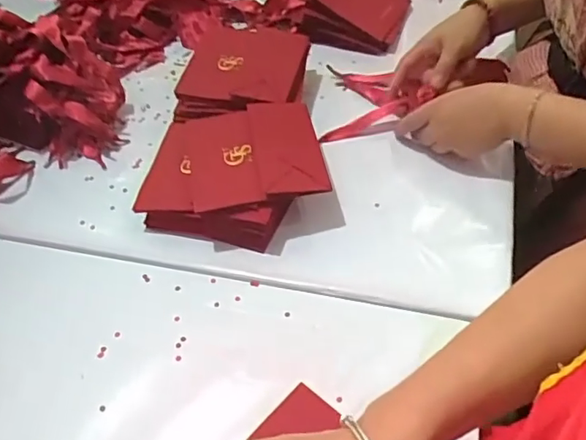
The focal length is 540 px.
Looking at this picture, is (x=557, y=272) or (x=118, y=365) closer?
(x=557, y=272)

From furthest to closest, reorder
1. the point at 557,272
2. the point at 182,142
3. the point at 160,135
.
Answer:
the point at 160,135, the point at 182,142, the point at 557,272

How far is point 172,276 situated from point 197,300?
0.042 m

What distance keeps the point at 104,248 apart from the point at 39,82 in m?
0.219

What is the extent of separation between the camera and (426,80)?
68.5 centimetres

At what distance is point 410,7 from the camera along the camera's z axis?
0.867m

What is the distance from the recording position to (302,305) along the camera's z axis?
52.4 centimetres

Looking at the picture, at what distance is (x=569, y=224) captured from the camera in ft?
1.991

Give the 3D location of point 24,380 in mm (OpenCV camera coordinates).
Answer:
(-246, 147, 498)

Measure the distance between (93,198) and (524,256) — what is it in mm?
502

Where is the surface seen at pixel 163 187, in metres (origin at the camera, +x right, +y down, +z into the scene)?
(-0.138, -0.035, 0.579)

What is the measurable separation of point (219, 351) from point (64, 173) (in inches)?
12.53

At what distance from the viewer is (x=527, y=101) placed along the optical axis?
1.769 ft

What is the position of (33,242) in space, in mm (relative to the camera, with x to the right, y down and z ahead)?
(-288, 25, 603)

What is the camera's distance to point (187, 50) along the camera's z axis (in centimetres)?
81.7

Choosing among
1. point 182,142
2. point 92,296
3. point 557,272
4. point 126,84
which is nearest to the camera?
point 557,272

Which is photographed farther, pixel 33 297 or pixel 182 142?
pixel 182 142

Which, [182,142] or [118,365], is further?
[182,142]

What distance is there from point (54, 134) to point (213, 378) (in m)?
0.382

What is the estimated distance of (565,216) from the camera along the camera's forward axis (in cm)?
60.8

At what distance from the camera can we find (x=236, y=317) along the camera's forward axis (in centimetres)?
52.6

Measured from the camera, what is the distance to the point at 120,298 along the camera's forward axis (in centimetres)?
54.6

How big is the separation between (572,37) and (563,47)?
0.138 ft
